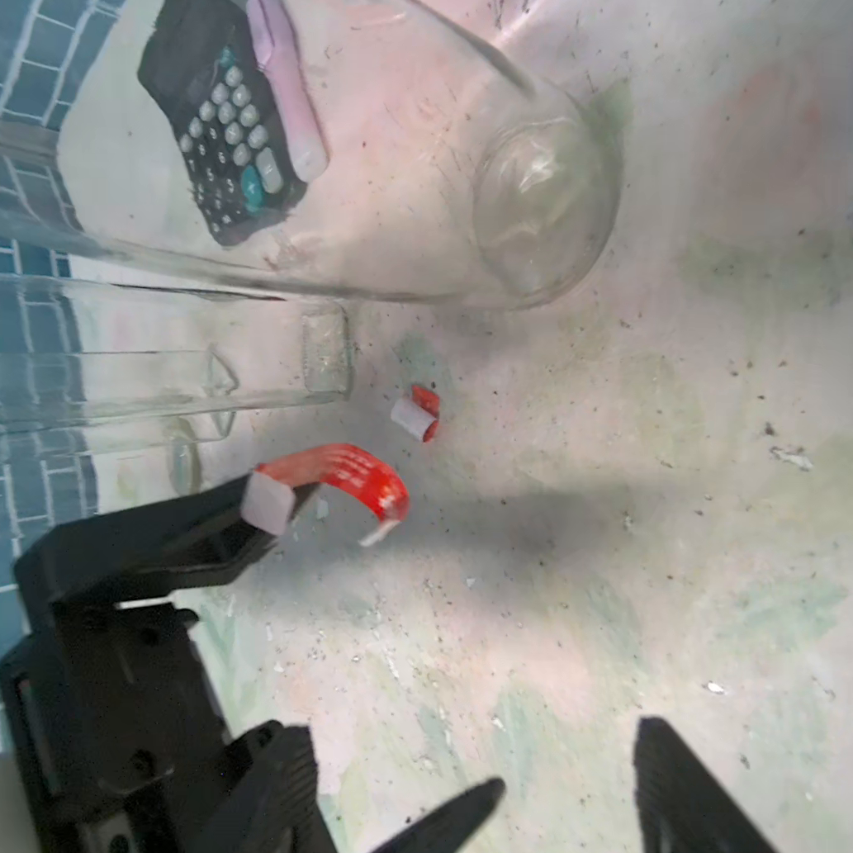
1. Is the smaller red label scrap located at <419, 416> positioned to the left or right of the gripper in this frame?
Left, no doubt.
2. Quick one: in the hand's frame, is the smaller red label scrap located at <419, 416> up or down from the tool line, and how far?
It's 1.2 in down in the gripper's frame.
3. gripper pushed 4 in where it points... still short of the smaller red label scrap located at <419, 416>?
yep
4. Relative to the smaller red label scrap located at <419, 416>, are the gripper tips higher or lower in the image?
The gripper tips are lower in the image.
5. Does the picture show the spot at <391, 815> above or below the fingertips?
The spot at <391, 815> appears below the fingertips in the picture.
